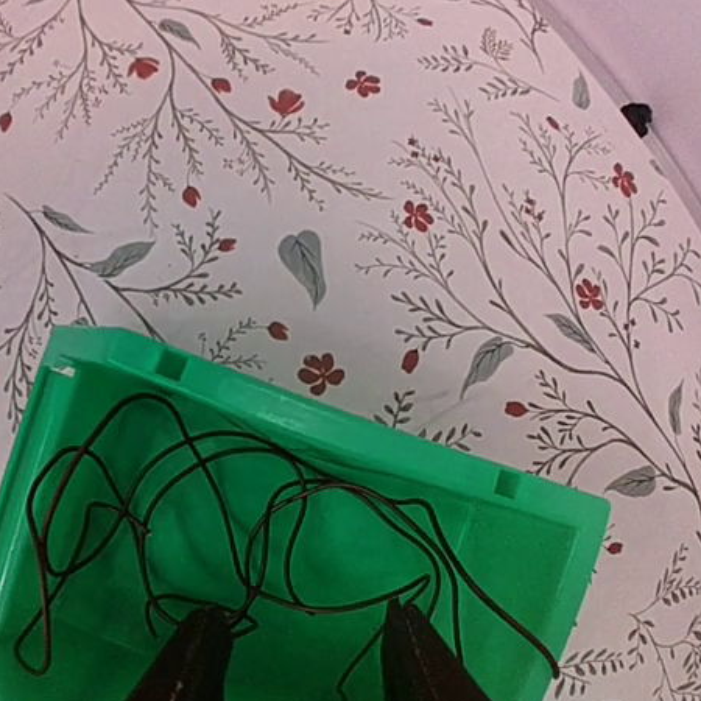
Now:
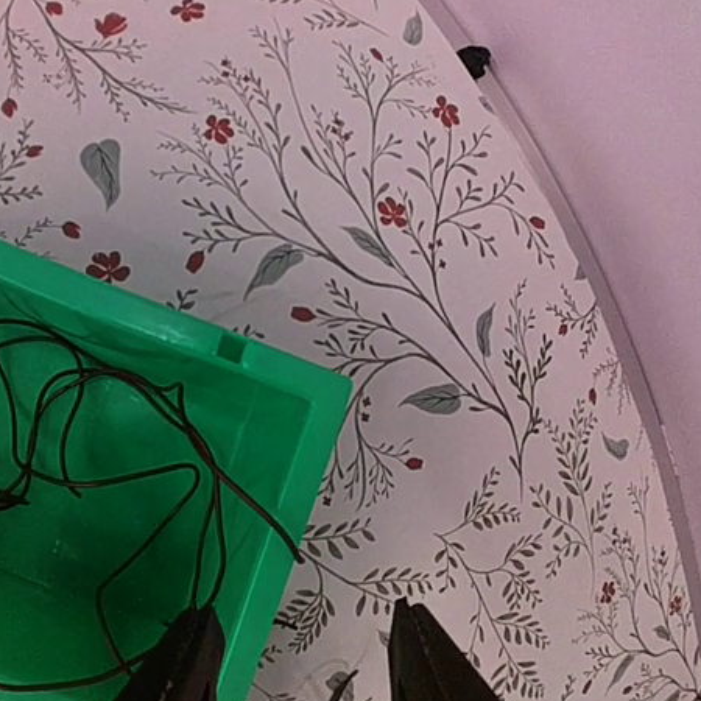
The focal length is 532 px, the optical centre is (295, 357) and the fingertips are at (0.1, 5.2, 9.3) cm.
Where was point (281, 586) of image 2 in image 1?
out of view
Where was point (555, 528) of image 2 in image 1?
out of view
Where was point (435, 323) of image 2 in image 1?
[633, 405]
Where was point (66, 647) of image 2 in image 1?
out of view
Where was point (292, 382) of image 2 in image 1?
[561, 512]
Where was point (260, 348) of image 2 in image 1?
[533, 480]
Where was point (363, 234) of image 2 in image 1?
[566, 320]
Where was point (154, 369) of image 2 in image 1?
[387, 483]
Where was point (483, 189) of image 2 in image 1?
[665, 260]
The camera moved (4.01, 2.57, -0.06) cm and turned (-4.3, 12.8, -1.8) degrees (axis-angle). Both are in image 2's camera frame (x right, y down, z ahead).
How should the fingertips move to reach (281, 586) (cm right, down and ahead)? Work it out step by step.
Match in image 1: out of view, so can't triangulate
Depth by eye ≈ 13.4 cm
Right of the camera ≈ -0.4 cm
Down from the camera ≈ 6.2 cm
Offset = (right, down, depth) − fingertips = (-0.4, 6.2, 13.4) − (0.1, 5.2, 9.3) = (-0.5, 1.0, 4.1) cm
Between the fingers? no
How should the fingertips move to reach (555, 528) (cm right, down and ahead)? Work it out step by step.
Match in image 1: out of view, so can't triangulate
Depth by eye ≈ 25.6 cm
Right of the camera ≈ 14.2 cm
Down from the camera ≈ 9.3 cm
Offset = (right, down, depth) − fingertips = (14.2, 9.3, 25.6) − (0.1, 5.2, 9.3) = (14.1, 4.1, 16.3) cm
Between the fingers? no
